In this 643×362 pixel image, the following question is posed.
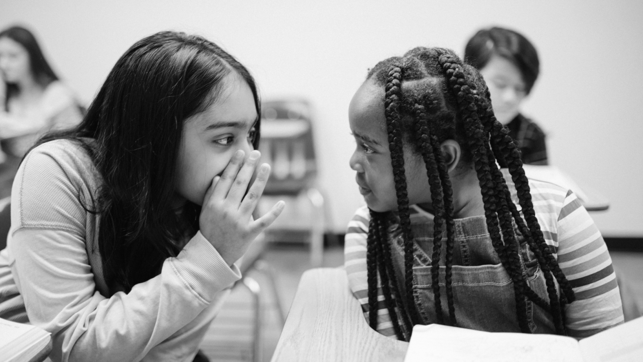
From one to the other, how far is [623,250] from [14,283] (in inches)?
125

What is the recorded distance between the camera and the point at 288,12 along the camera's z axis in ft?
10.4

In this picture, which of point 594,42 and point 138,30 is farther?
point 138,30

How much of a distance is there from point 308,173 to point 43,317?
2.19 meters

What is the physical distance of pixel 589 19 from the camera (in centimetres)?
280

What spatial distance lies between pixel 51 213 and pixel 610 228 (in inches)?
122

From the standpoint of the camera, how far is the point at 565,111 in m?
2.90

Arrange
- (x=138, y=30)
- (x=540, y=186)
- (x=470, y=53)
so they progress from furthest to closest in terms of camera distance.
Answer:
1. (x=138, y=30)
2. (x=470, y=53)
3. (x=540, y=186)

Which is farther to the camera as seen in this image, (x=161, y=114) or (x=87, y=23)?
(x=87, y=23)

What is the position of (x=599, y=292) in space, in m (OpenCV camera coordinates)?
(0.45, 0.18, 0.77)

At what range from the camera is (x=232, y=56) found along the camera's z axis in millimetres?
978

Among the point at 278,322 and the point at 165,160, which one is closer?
the point at 165,160

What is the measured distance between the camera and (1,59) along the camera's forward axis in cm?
294

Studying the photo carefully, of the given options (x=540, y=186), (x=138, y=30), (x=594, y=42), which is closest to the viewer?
(x=540, y=186)

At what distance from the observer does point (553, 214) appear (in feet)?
2.58

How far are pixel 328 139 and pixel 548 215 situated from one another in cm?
247

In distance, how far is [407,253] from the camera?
0.82m

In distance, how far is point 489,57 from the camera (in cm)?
192

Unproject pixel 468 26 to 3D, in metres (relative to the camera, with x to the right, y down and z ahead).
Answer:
(0.90, -0.94, 2.92)

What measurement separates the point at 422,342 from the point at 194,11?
10.3 ft

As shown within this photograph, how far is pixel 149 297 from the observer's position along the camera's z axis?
2.58 feet

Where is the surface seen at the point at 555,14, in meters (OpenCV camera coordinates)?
(1.38, -0.98, 2.82)

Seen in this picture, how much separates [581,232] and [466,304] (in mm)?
218
